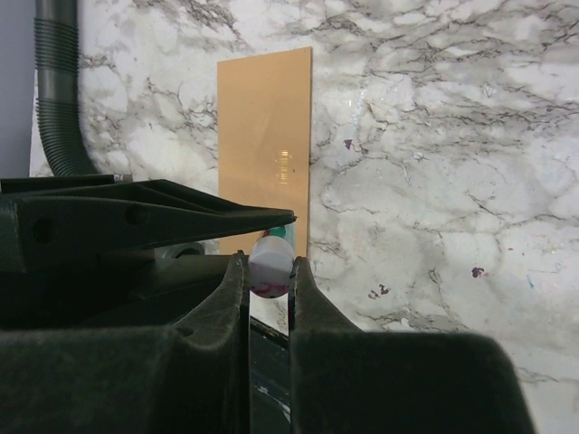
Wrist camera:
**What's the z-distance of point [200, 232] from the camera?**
I'd say 152 millimeters.

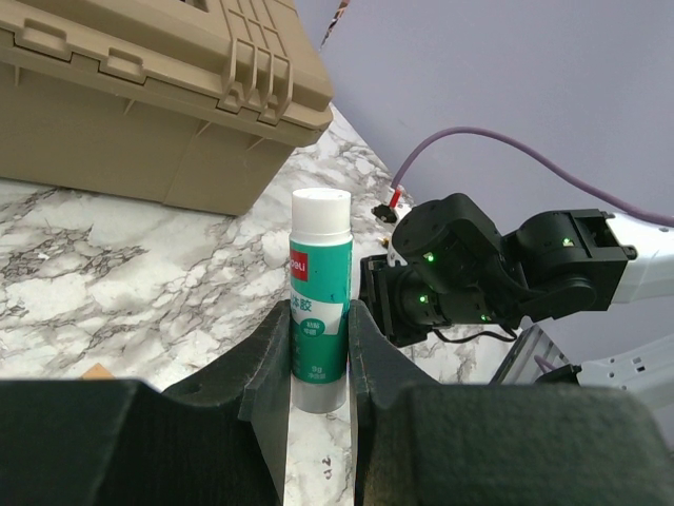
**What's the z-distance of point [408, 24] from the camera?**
I'd say 798 millimeters.

